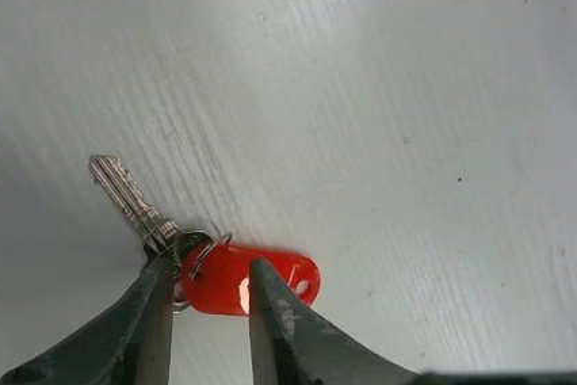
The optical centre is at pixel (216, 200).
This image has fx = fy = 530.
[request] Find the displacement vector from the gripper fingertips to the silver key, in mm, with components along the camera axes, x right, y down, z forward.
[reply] (-15, -11, 1)
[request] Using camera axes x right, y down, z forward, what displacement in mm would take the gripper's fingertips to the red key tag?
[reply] (2, 3, 5)
